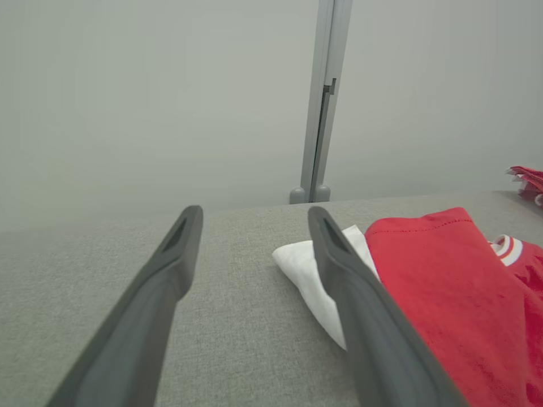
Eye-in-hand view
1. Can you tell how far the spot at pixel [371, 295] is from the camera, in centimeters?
The spot at pixel [371, 295] sits about 6.9 centimeters away.
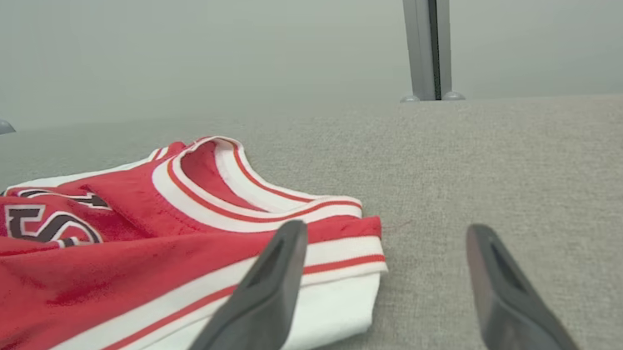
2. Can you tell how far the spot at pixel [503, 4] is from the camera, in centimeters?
The spot at pixel [503, 4] sits about 54.3 centimeters away.
